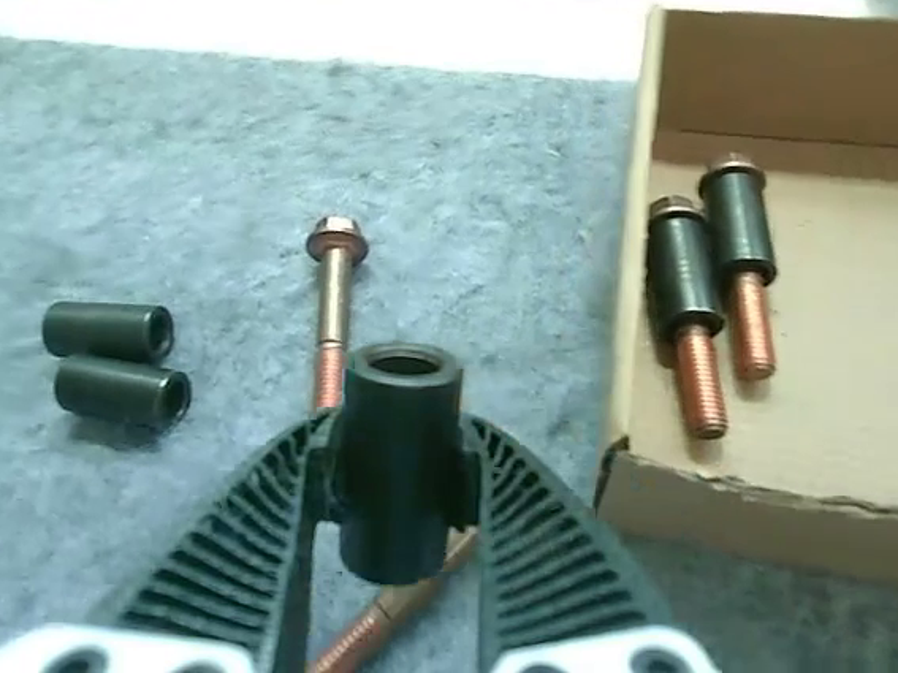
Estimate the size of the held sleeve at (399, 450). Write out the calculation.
Physical size ≈ 3.9 cm
Opposite edges: (387, 344), (414, 582)
Size in the image = √((414 − 387)² + (582 − 344)²) = 240 px
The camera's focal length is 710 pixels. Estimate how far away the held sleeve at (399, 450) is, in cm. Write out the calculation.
Distance from the camera = focal length × physical size ÷ size in the image = 710 × 3.9 ÷ 240 = 11.5 cm
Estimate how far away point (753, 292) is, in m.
0.206
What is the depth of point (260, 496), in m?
0.101
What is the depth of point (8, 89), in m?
0.320
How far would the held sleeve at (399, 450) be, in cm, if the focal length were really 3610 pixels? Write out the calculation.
Distance from the camera = focal length × physical size ÷ size in the image = 3610 × 3.9 ÷ 240 = 58.7 cm
